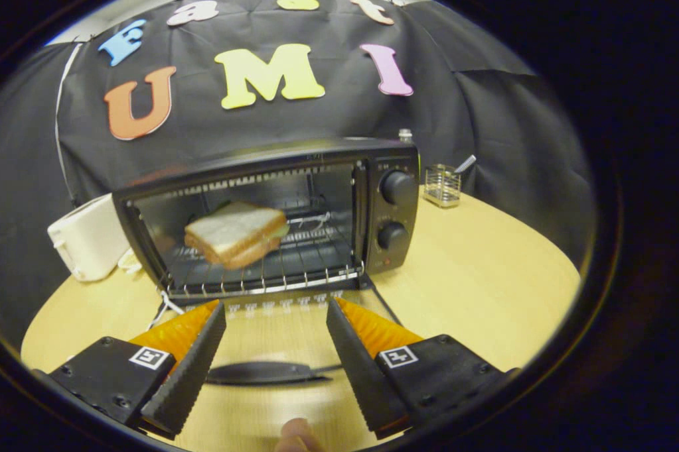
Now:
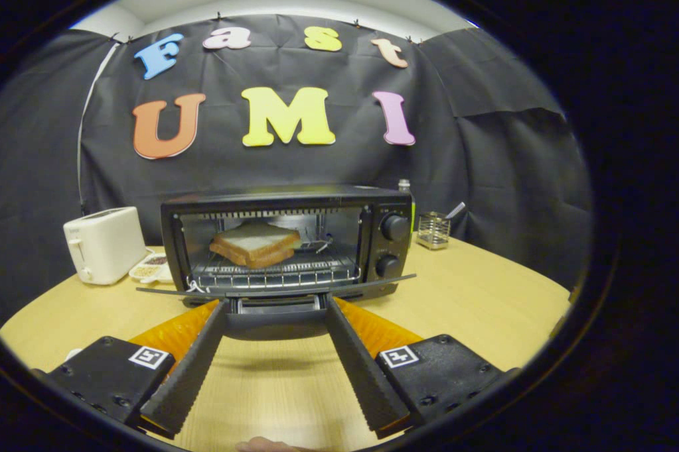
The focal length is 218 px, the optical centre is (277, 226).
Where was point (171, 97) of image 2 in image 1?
[141, 76]
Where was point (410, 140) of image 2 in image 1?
[408, 91]
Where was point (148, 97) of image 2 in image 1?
[117, 81]
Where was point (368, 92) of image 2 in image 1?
[355, 45]
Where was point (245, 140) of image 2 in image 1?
[225, 103]
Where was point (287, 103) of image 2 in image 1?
[266, 61]
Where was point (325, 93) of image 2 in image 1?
[307, 48]
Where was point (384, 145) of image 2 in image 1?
[380, 96]
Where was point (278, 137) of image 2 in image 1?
[260, 95]
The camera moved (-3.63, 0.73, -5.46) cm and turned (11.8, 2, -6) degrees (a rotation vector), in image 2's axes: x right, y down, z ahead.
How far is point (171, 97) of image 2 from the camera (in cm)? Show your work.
Same point in image 1: (141, 76)
Lens distortion: too large to triangulate
Depth ~ 66.4 cm
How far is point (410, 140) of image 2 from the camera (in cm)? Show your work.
Same point in image 1: (408, 91)
Lens distortion: too large to triangulate
Depth ~ 72.1 cm
